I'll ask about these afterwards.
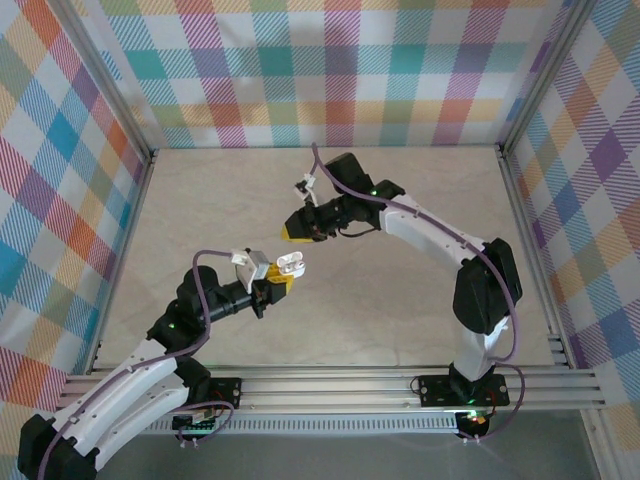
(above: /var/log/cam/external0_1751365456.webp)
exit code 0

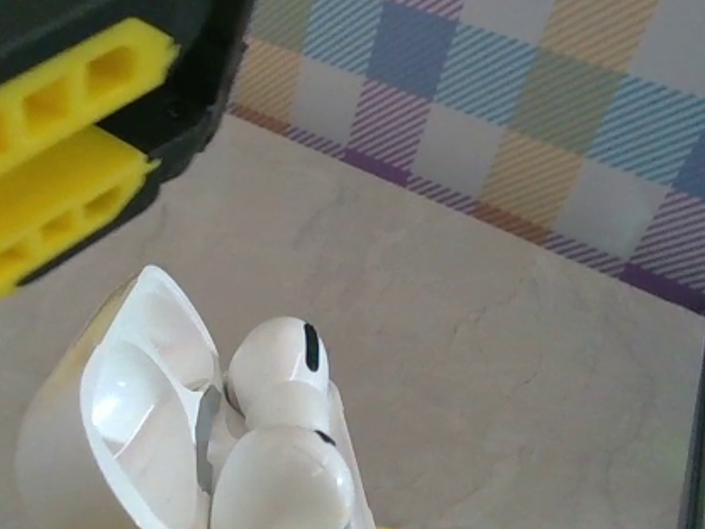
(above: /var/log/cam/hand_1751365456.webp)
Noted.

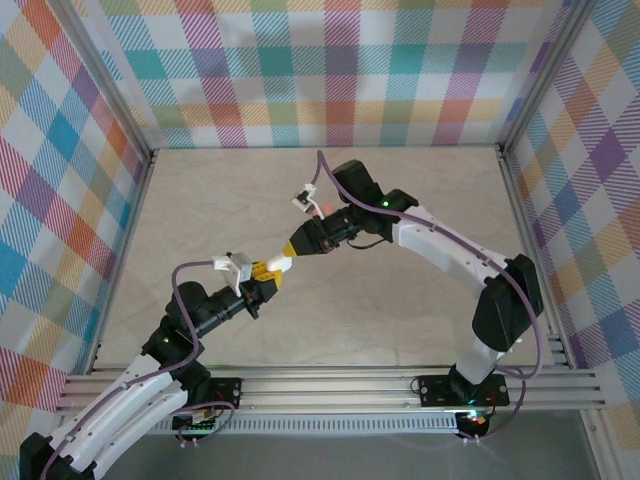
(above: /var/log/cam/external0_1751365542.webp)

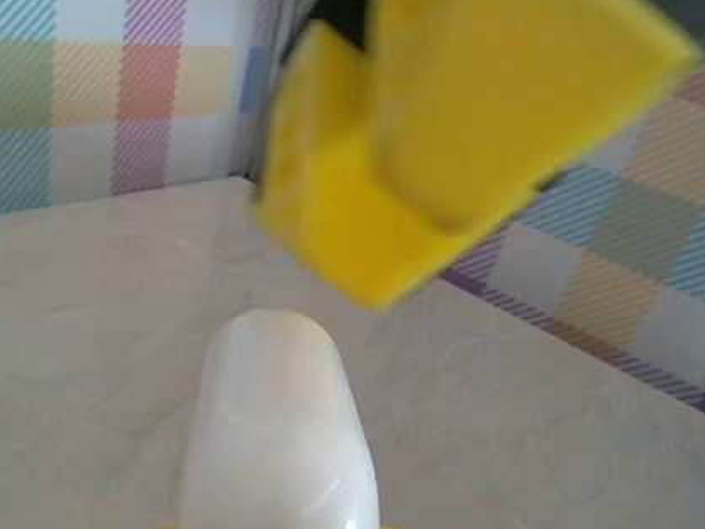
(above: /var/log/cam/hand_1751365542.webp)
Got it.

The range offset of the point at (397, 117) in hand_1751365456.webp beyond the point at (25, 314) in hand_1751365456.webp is 38.7cm.
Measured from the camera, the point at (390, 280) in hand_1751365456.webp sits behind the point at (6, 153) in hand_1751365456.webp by 49.0cm.
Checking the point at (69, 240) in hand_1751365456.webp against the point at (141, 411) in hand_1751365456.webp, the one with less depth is the point at (141, 411) in hand_1751365456.webp.
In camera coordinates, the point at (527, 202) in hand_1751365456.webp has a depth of 78.5cm.
